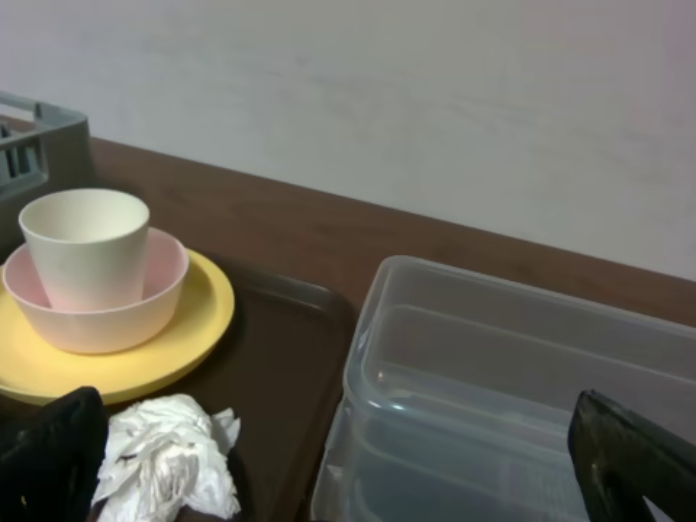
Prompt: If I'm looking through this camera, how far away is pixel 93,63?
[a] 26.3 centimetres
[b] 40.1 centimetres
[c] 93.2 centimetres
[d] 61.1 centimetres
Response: d

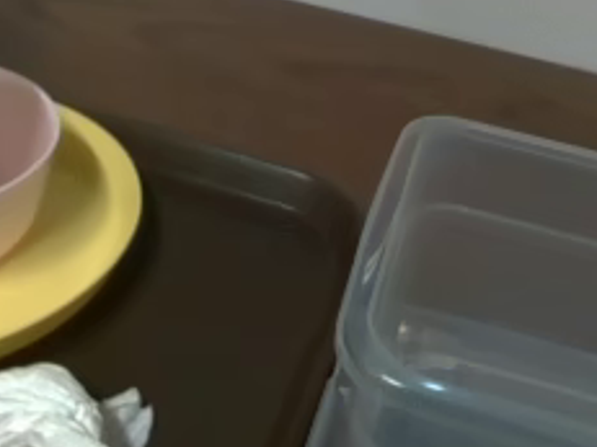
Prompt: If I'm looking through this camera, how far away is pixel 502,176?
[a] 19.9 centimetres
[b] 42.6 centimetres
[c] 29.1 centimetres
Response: c

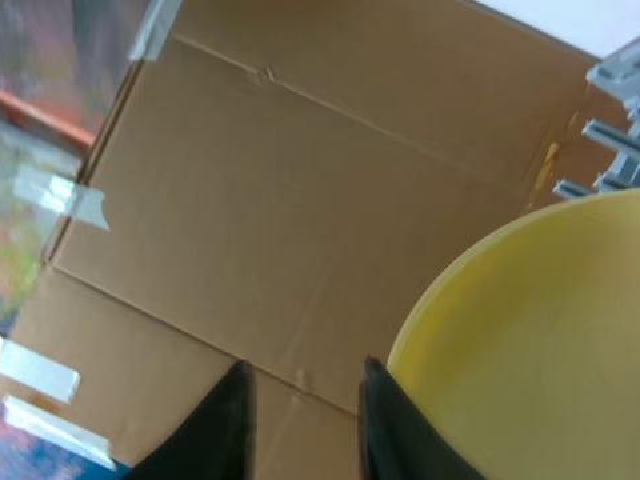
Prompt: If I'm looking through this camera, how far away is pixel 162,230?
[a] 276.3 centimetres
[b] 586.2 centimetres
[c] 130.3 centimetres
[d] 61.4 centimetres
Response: d

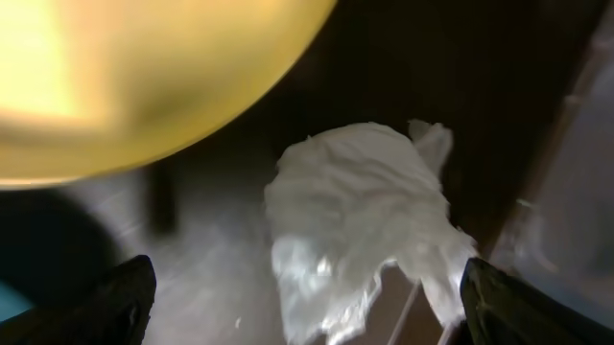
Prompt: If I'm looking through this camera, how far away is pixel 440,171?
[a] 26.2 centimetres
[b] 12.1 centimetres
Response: b

